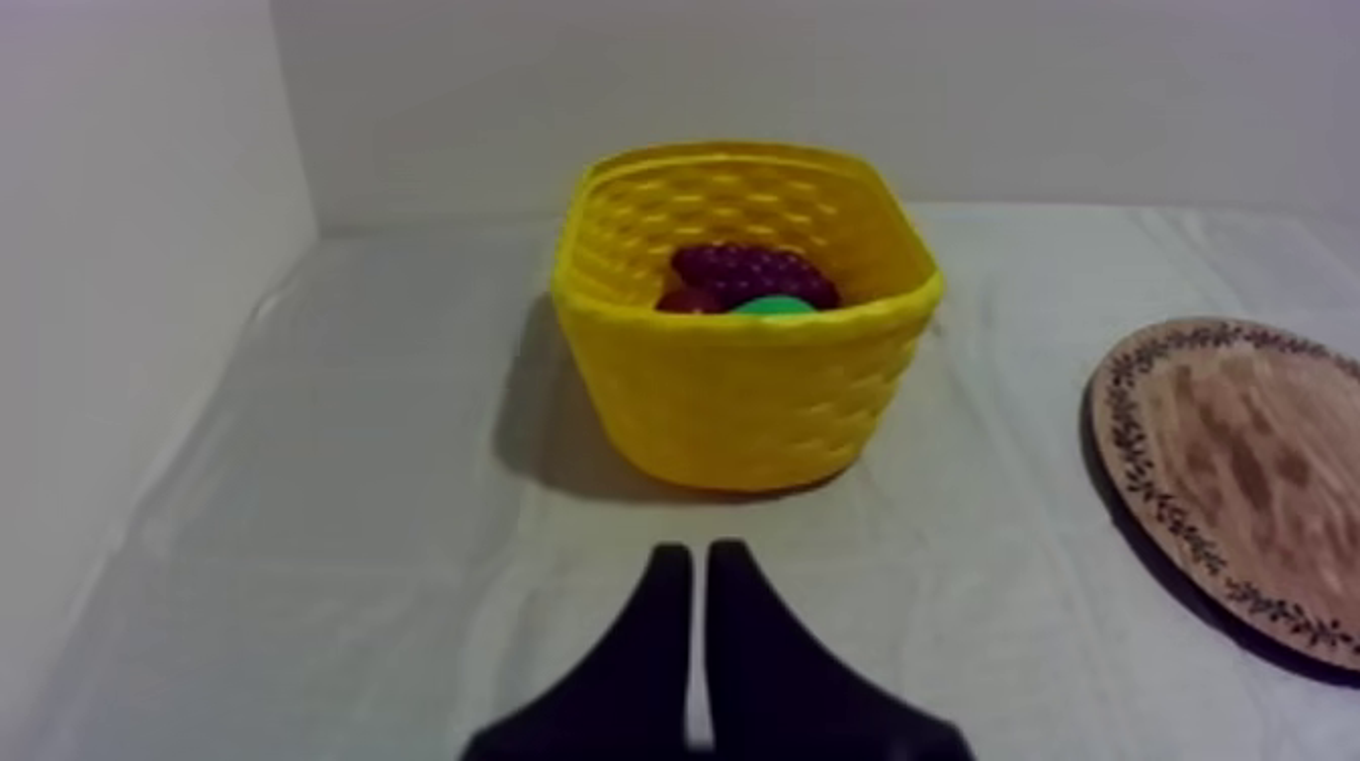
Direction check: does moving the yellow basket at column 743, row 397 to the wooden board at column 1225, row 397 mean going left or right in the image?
right
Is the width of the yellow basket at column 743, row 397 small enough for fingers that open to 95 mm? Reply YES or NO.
NO
